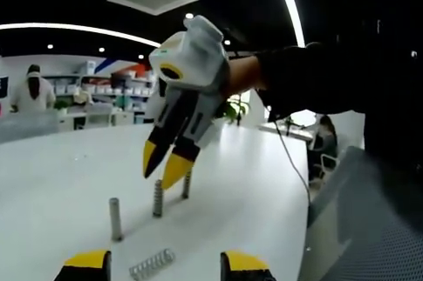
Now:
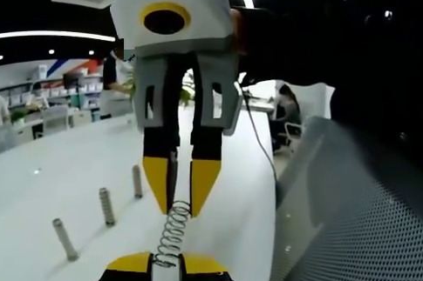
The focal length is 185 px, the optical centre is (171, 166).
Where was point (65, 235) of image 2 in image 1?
[118, 215]
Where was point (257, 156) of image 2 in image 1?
[292, 178]
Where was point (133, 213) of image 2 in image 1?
[179, 210]
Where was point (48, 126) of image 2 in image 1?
[90, 120]
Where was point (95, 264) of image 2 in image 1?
[137, 249]
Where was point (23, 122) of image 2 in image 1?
[65, 112]
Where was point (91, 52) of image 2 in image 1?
[140, 56]
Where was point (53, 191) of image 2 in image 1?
[99, 178]
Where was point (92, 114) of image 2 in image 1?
[135, 117]
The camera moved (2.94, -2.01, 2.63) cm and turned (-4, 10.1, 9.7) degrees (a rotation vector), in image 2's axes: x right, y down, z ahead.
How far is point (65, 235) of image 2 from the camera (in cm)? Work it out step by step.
In image 1: (118, 215)
Lens distortion: too large to triangulate
Depth ≈ 17.2 cm
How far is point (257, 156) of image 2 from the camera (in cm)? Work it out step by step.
In image 1: (292, 178)
Lens distortion: too large to triangulate
Depth ≈ 50.6 cm
